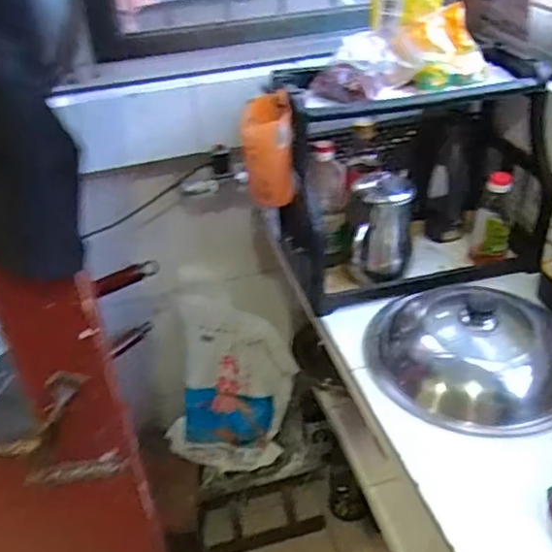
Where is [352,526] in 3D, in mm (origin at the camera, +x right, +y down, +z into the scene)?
(195, 637, 1578)

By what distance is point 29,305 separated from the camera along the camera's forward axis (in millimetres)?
618

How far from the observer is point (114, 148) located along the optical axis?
3.461 ft

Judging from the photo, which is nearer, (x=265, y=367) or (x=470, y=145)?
(x=470, y=145)

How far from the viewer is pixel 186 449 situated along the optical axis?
1.430 m

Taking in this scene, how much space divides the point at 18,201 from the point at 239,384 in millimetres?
944

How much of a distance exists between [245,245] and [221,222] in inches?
3.10

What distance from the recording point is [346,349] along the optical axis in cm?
94.2

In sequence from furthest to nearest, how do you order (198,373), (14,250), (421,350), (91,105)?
1. (198,373)
2. (91,105)
3. (421,350)
4. (14,250)

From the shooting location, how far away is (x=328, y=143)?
1053 mm

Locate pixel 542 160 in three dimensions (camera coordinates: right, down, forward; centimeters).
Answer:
(44.0, -19.1, 102.3)

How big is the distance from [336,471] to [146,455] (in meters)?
0.509

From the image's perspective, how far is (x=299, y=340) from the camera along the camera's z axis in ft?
4.715

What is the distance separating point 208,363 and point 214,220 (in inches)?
12.88

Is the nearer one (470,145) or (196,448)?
(470,145)

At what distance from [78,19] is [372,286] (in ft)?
2.168

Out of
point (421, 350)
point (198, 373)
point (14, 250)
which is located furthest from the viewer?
point (198, 373)

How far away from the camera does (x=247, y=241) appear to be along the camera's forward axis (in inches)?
54.34

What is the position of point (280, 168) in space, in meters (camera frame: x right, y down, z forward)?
(0.007, -0.162, 0.936)

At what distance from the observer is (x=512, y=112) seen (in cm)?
108.7

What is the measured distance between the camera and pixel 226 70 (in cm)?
111.1

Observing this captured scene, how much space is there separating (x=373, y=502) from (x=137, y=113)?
0.806 metres
